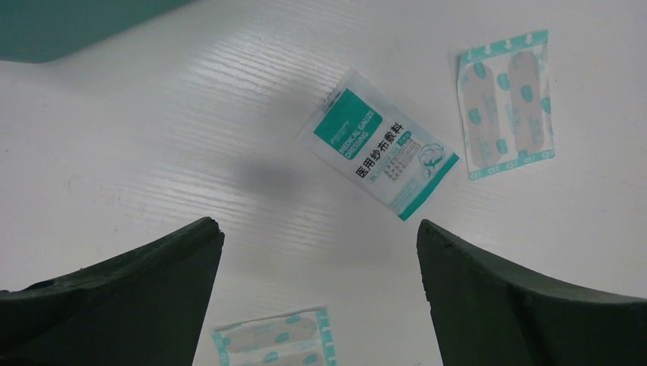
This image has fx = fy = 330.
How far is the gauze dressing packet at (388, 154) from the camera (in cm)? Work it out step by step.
Physical size ~ 9.8 cm
Opposite edges: (324, 103), (433, 191)
Apparent size = sqrt((433 - 324)**2 + (191 - 103)**2) = 140 px
Depth = focal length * physical size / apparent size = 330 * 9.8 / 140 = 23.1 cm
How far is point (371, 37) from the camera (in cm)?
20.6
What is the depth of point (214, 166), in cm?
21.7
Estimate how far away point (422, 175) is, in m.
0.232
